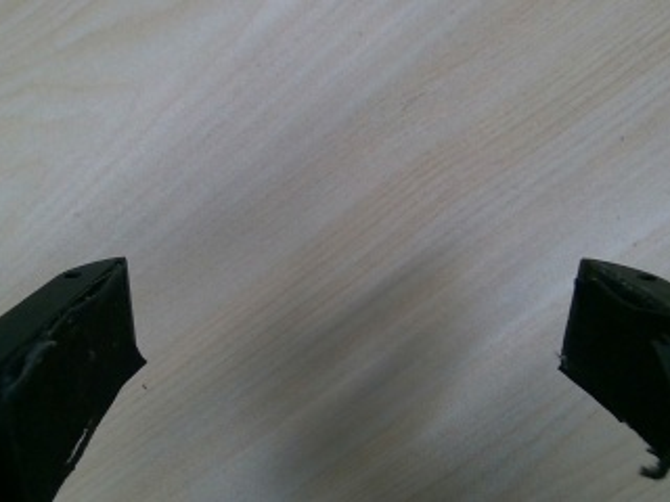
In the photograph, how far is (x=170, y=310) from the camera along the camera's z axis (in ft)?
0.455

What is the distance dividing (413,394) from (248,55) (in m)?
0.116

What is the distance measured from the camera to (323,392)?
0.451ft

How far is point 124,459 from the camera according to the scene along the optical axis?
0.137 meters

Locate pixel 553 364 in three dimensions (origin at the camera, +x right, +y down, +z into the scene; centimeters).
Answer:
(6.5, 3.4, 13.8)

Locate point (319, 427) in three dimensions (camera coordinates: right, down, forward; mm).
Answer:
(-5, 53, 137)

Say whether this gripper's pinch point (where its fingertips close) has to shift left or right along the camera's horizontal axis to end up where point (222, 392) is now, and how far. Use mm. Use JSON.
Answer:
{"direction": "left", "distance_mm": 38}

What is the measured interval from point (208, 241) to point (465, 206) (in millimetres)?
79

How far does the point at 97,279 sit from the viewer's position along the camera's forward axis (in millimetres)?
78

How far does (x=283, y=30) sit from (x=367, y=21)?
0.026m

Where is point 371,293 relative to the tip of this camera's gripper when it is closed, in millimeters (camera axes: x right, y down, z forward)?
(8, 5, 25)

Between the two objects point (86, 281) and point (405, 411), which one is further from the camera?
point (405, 411)

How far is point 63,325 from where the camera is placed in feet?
0.221

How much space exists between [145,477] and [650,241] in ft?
0.553

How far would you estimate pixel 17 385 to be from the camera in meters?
0.058

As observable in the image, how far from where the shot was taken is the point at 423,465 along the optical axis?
0.137 metres

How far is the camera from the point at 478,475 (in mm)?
136

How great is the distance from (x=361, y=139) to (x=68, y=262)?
0.329 ft

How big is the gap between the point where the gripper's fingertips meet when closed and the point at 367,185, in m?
0.038

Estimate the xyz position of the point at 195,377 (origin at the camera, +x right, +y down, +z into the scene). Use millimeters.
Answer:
(-43, 39, 138)

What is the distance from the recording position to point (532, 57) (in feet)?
0.462

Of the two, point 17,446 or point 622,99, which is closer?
point 17,446

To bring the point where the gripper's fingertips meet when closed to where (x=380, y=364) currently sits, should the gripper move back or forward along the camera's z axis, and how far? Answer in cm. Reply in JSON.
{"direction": "forward", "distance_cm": 2.4}

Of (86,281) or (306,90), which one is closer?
(86,281)

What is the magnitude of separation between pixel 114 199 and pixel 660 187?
0.546 ft
